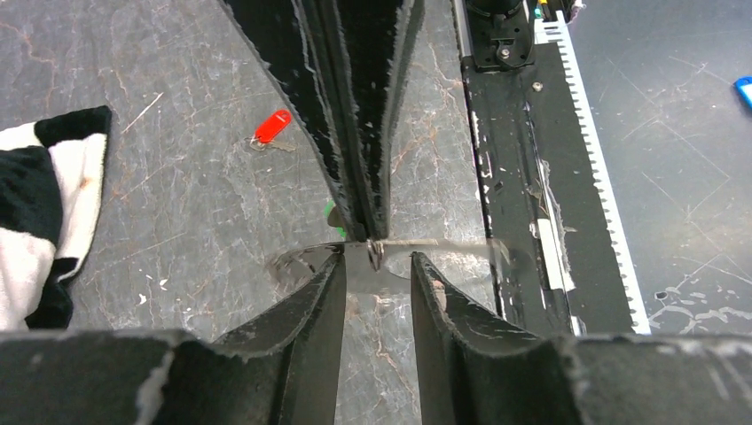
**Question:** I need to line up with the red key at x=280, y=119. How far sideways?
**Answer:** left: 11.3cm

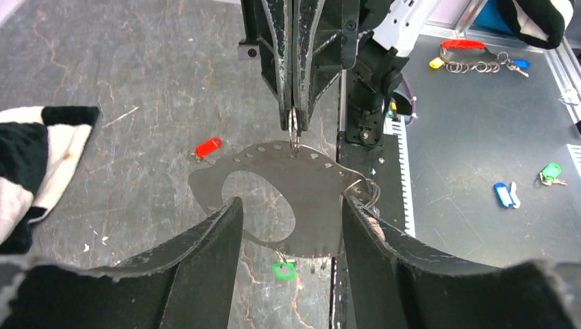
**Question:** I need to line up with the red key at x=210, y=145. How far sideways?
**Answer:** left: 14.1cm

